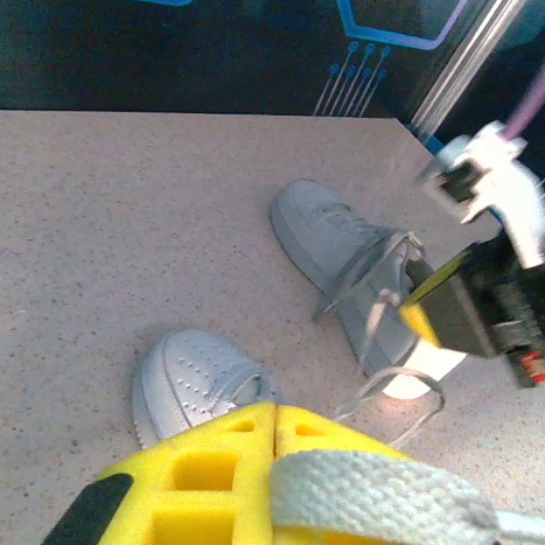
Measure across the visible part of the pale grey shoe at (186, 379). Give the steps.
Actual span ≈ 9.2 cm
Edge pixels: (132, 398), (250, 359)
Apparent span = √((250 - 132)² + (398 - 359)²) = 124 px
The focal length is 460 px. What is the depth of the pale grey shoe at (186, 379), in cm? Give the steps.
Depth = focal length × actual span / apparent span = 460 × 9.2 / 124 = 34.1 cm
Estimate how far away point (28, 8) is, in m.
0.465
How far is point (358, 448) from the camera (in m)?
0.072
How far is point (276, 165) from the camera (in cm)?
64.1
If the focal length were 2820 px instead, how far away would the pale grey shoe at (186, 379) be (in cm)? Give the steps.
Depth = focal length × actual span / apparent span = 2820 × 9.2 / 124 = 209.2 cm
